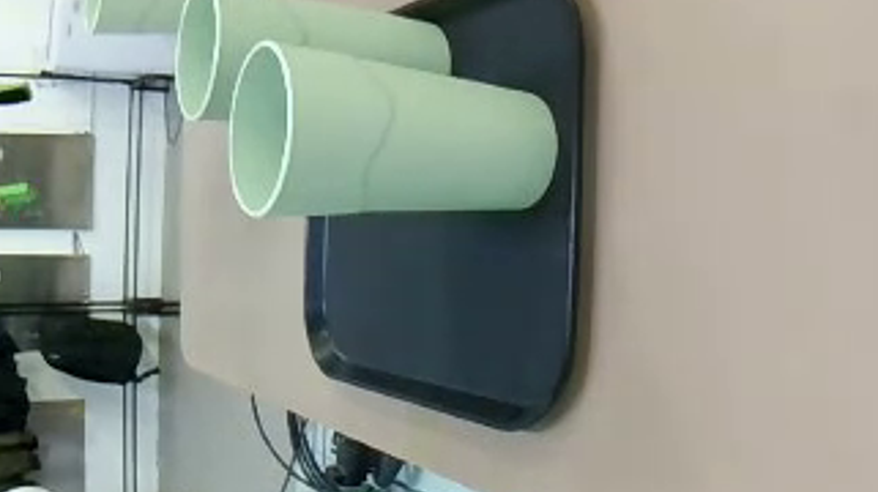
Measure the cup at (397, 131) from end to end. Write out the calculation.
Real size ≈ 17.1 cm
Edge pixels: (231, 131), (553, 131)
Size in the image = 553 - 231 = 322 px
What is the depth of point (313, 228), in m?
0.791
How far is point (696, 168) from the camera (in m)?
0.425
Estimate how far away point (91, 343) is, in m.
4.075
